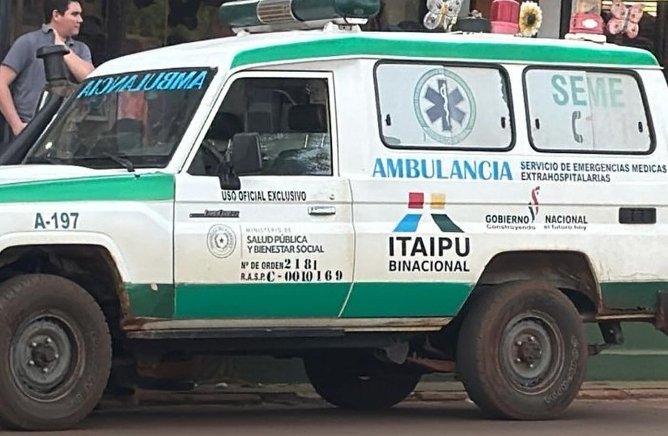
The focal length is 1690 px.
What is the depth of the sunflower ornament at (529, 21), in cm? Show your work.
Edges: (531, 1), (528, 37)
True span ≈ 23.0 cm
Span in the image = √((531 − 528)² + (37 − 1)²) = 36 px
Depth = focal length × true span / span in the image = 1690 × 23.0 / 36 = 1079.7 cm
